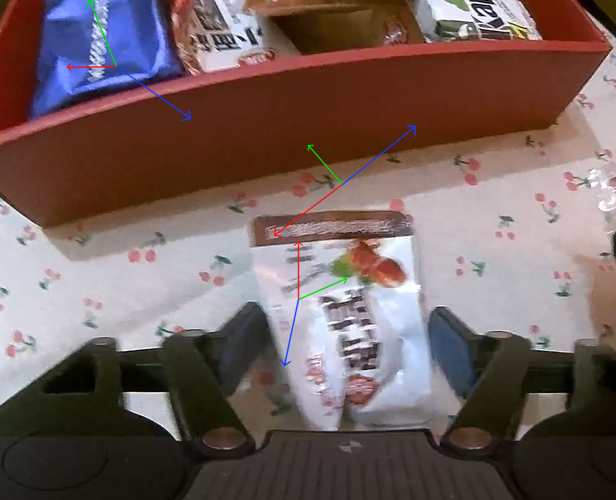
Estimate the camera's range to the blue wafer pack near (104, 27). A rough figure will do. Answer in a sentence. Judging by eye, the blue wafer pack near (104, 27) is 146 millimetres from the camera.
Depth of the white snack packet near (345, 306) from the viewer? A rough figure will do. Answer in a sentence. The estimated depth of the white snack packet near (345, 306) from the camera is 148 millimetres.
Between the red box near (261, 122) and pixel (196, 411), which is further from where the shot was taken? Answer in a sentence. Looking at pixel (196, 411) and the red box near (261, 122), the one further back is the red box near (261, 122).
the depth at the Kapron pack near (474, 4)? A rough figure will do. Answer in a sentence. Measured from the camera, the Kapron pack near (474, 4) is 149 millimetres away.
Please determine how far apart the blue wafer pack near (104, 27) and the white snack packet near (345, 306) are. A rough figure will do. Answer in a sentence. The actual distance between the blue wafer pack near (104, 27) and the white snack packet near (345, 306) is close to 153 millimetres.
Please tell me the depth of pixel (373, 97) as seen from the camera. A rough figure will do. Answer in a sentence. The estimated depth of pixel (373, 97) from the camera is 149 millimetres.
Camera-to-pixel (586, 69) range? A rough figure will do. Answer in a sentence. The estimated depth of pixel (586, 69) from the camera is 151 millimetres.
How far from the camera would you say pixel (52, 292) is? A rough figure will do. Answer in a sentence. From the lens, pixel (52, 292) is about 166 millimetres away.
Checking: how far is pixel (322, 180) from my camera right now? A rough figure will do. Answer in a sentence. From the viewpoint of this photo, pixel (322, 180) is 186 millimetres away.
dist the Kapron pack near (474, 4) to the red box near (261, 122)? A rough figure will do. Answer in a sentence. The Kapron pack near (474, 4) and the red box near (261, 122) are 107 millimetres apart.
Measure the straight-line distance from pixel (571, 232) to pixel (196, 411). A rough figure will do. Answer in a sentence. Taking depth into account, pixel (571, 232) and pixel (196, 411) are 189 millimetres apart.
